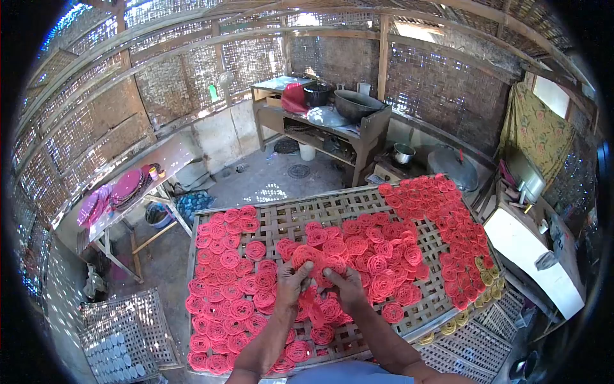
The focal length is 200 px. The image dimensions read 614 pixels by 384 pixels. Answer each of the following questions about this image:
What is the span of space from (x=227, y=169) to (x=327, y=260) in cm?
214.9

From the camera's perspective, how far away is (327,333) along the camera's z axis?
41.0 cm

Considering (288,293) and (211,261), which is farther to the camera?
(211,261)

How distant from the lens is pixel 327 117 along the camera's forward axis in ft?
5.254

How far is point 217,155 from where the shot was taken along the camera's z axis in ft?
6.826

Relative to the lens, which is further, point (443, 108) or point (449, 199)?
point (443, 108)

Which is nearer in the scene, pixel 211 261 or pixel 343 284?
pixel 343 284

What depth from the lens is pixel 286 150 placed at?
242.5 cm

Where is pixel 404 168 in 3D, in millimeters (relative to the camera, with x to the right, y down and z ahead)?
(754, -162, 1404)

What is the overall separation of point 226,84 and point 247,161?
0.985 meters

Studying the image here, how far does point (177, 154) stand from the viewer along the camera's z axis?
129.2 cm

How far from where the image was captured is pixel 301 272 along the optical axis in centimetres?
35.9

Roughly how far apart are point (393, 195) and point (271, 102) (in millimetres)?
1643

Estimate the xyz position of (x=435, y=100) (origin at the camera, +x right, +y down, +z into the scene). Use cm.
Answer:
(107.0, -74.9, 127.2)

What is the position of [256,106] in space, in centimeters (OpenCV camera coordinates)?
(-58.4, -93.4, 201.6)

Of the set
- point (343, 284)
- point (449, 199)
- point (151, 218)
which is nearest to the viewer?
point (343, 284)

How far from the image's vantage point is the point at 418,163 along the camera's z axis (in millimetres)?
1383

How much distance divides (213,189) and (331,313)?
195.5 cm

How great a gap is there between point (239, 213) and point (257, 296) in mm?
313

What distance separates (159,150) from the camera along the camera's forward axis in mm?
1444

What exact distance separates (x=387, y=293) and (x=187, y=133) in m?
2.041

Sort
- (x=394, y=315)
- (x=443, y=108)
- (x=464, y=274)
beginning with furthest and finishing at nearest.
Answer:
(x=443, y=108)
(x=464, y=274)
(x=394, y=315)

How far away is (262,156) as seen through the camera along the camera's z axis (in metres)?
2.379
